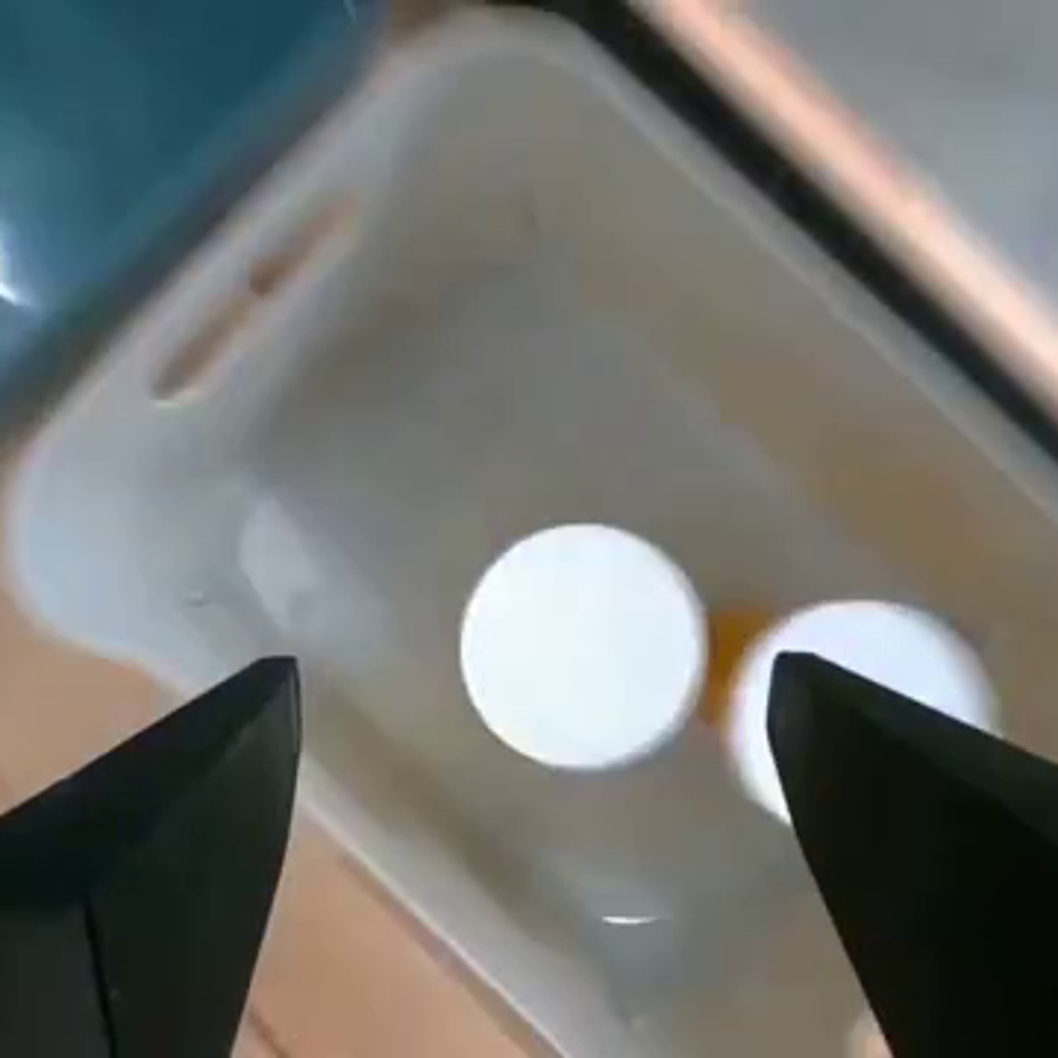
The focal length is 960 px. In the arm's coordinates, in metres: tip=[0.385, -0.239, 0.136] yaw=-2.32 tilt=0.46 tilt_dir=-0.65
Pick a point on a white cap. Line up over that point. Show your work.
White cap: pixel (586, 615)
Going straight down, the gripper lands at: (531, 663)
Offset right in the picture ≈ 0.010 m
Offset up in the picture ≈ 0.010 m
Picture right, in the arm's axes = (cos(yaw), sin(yaw)) = (cos(-2.32), sin(-2.32)) = (-0.681, -0.732)
Picture up, in the arm's axes = (-sin(yaw), cos(yaw)) = (0.732, -0.681)
Move = offset right × picture right + offset up × picture up = 0.010 × (-0.681, -0.732) + 0.010 × (0.732, -0.681) = (0.001, -0.014) m
Goal = tip + move = (0.385, -0.239) + (0.001, -0.014) = (0.386, -0.253) m
Distance to move = √(0.001² + (-0.014)²) = 0.014 m
Lined up before the move (within 0.02 m)? 0.014 < 0.02, so yes
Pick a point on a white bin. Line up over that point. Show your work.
White bin: pixel (506, 336)
Going straight down, the gripper lands at: (531, 663)
Offset right in the picture ≈ -0.004 m
Offset up in the picture ≈ 0.081 m
Picture right, in the arm's axes = (cos(yaw), sin(yaw)) = (cos(-2.32), sin(-2.32)) = (-0.681, -0.732)
Picture up, in the arm's axes = (-sin(yaw), cos(yaw)) = (0.732, -0.681)
Move = offset right × picture right + offset up × picture up = -0.004 × (-0.681, -0.732) + 0.081 × (0.732, -0.681) = (0.062, -0.052) m
Goal = tip + move = (0.385, -0.239) + (0.062, -0.052) = (0.447, -0.291) m
Distance to move = √(0.062² + (-0.052)²) = 0.081 m
Lined up before the move (within 0.02 m)? 0.081 ≥ 0.02, so no
